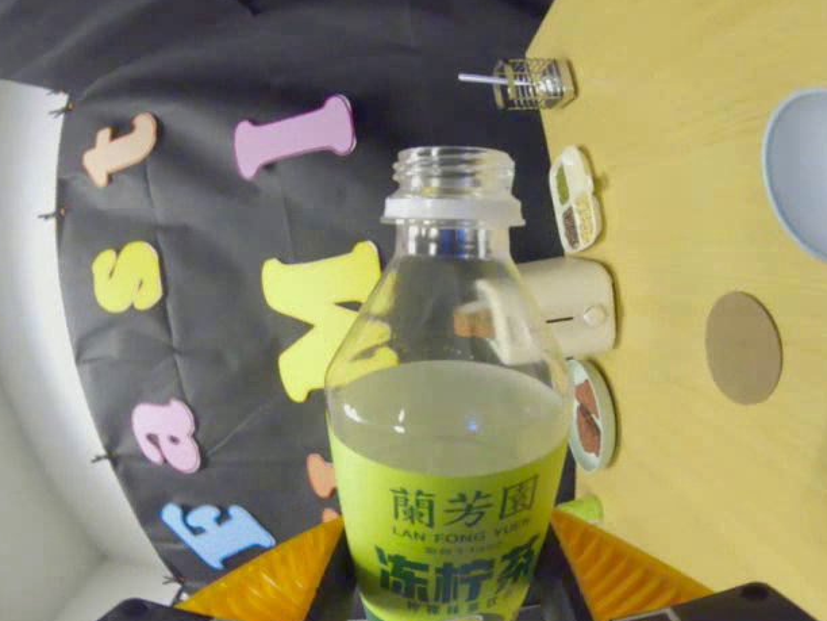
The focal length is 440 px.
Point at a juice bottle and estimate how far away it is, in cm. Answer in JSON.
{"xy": [447, 383], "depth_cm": 8.3}
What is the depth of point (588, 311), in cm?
52.2
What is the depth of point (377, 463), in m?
0.082
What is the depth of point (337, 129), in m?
0.796
